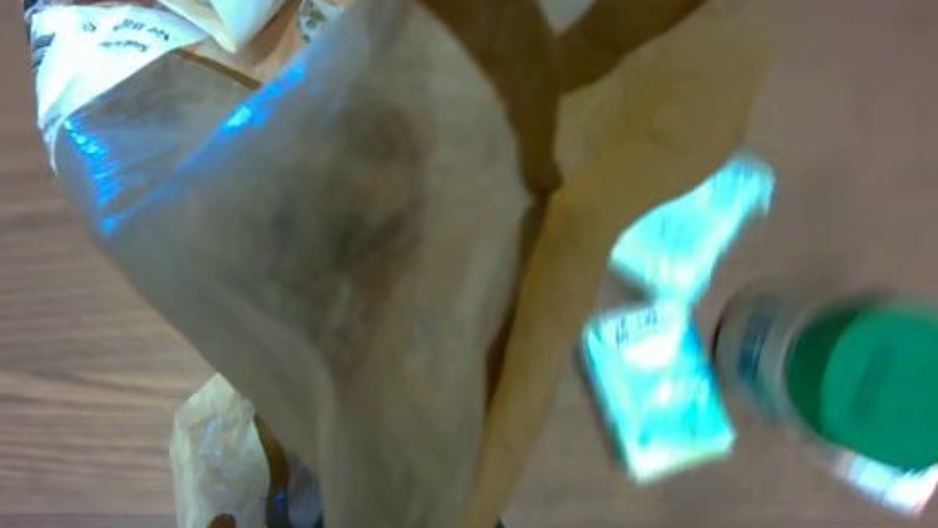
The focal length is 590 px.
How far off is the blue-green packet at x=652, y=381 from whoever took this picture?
276 millimeters.

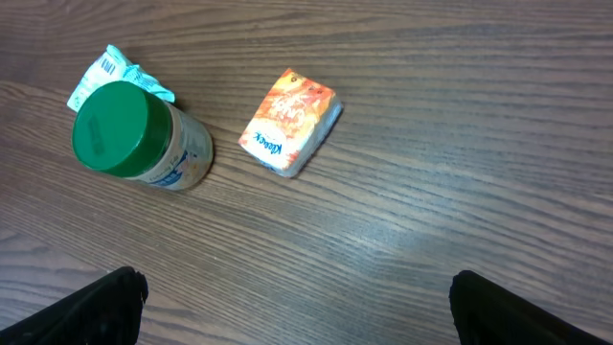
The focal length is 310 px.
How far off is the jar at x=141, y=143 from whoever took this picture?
204 millimeters.

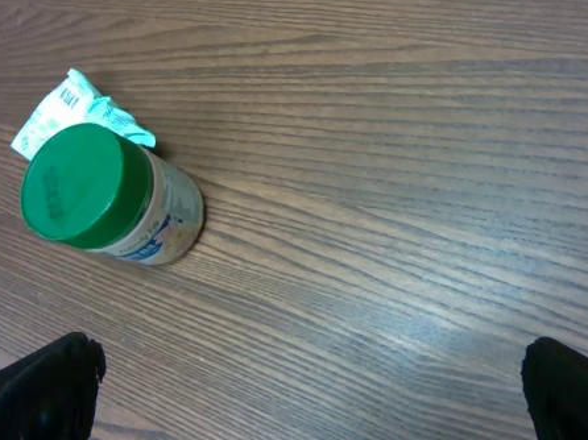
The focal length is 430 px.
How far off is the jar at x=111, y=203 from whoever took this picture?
213 millimeters.

